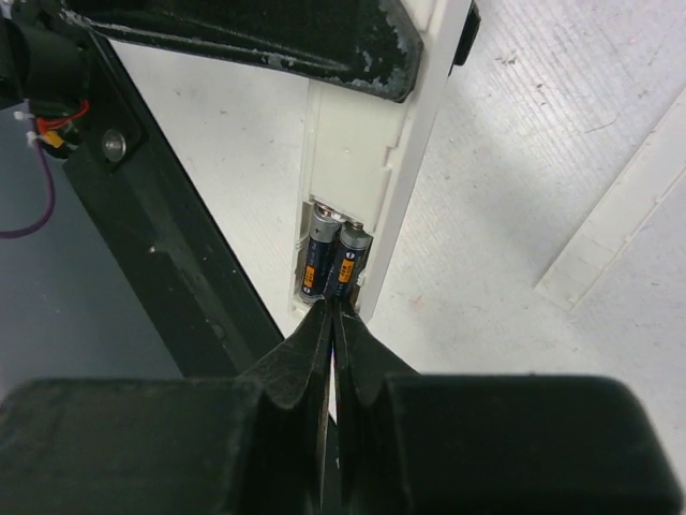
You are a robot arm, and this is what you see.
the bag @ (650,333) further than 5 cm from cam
I don't see the bag anywhere in the frame.
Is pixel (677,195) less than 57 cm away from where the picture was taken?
yep
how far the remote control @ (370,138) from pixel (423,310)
Around 24.1 cm.
